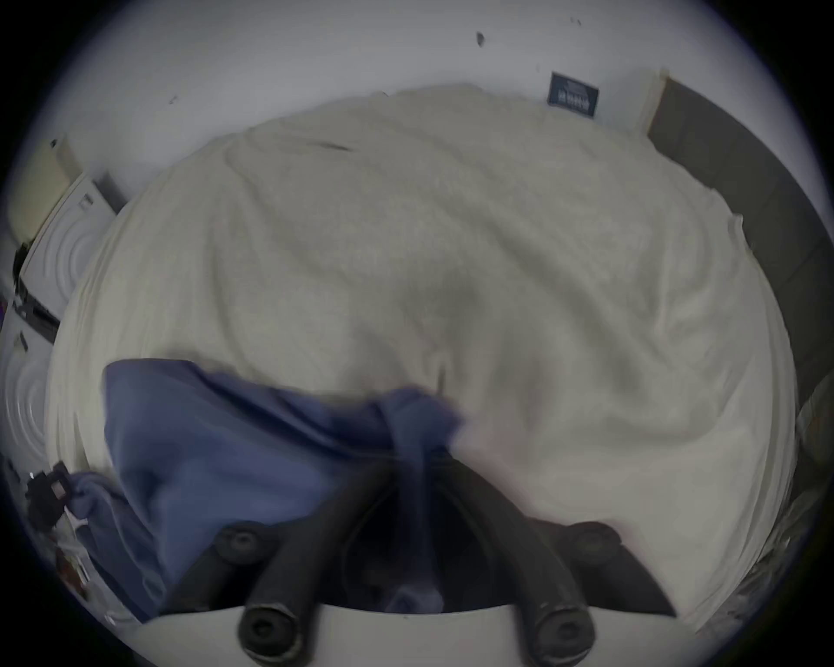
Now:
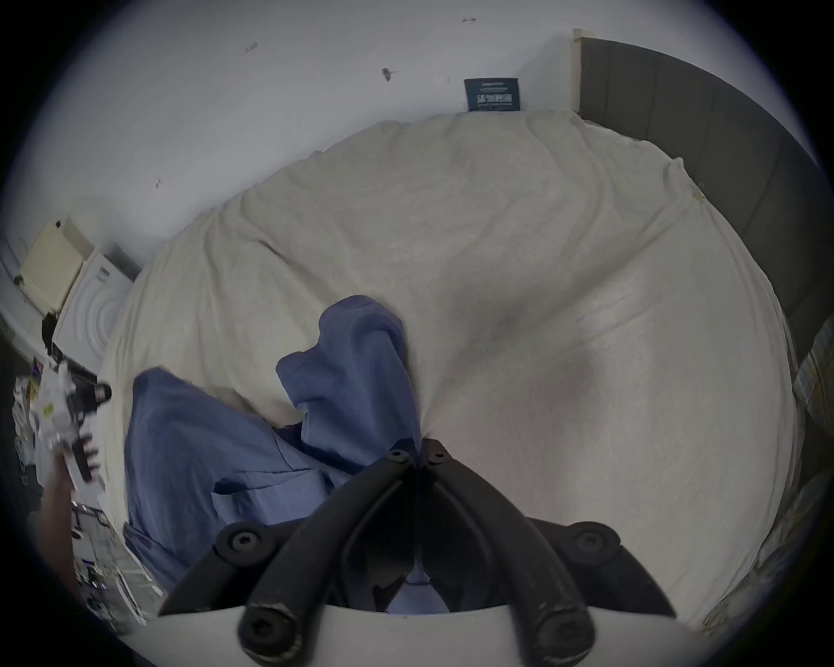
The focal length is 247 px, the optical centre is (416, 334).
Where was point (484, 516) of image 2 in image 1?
on the gripper
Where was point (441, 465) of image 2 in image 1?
on the gripper
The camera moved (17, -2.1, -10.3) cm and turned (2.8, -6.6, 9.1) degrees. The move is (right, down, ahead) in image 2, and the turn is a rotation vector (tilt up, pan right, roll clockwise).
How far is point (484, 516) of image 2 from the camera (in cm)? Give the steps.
Match in image 1: it moves with the camera, so can't triangulate
Depth by eye ≈ 5.5 cm
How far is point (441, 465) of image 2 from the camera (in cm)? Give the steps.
Match in image 1: it moves with the camera, so can't triangulate
Depth by eye ≈ 8.7 cm
